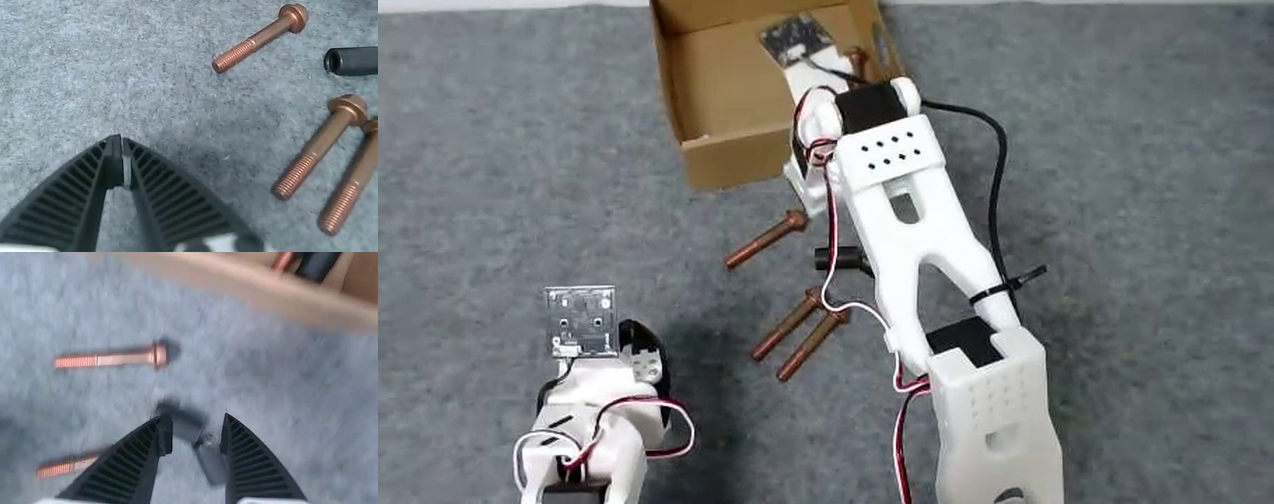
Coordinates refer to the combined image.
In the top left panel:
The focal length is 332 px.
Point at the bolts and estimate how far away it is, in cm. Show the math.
Location: (261, 39)
Edge pixels: (220, 72), (305, 8)
Apparent size = √((305 − 220)² + (72 − 8)²) = 106 px
Physical size ≈ 7.3 cm
Distance = focal length × physical size / apparent size = 332 × 7.3 / 106 = 22.9 cm
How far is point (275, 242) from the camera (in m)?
0.17
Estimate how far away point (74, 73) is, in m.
0.21
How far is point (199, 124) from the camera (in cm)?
19.5
